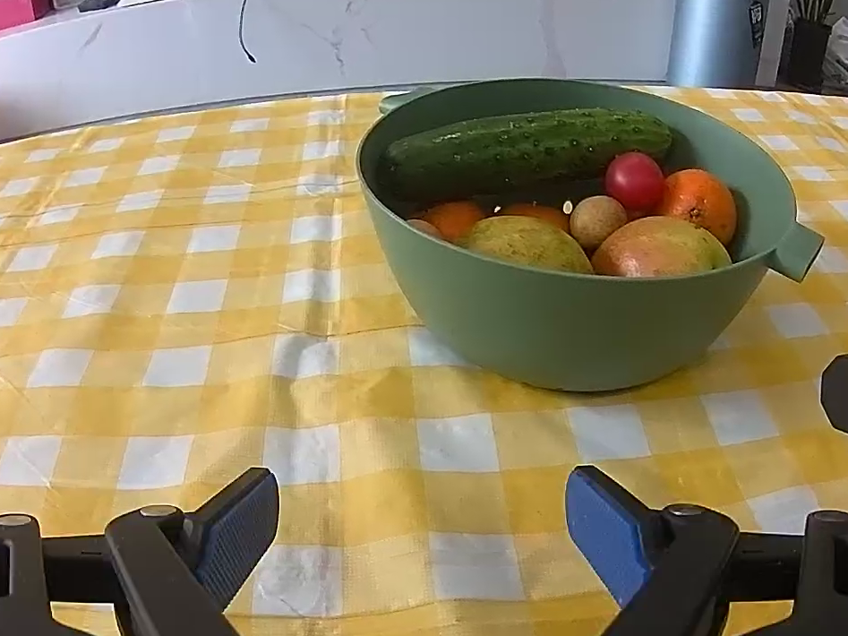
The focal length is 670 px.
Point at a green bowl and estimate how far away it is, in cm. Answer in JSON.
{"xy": [597, 332], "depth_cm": 23.2}
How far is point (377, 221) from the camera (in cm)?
26.0
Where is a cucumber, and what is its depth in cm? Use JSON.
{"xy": [529, 148], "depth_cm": 30.7}
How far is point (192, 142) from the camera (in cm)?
49.7
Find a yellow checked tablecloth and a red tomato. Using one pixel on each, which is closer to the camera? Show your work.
Yellow checked tablecloth: pixel (59, 296), depth ≈ 34.6 cm
Red tomato: pixel (633, 179), depth ≈ 30.3 cm
Comparison: 30.3 < 34.6
Closer to the camera: red tomato
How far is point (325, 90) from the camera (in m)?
1.688
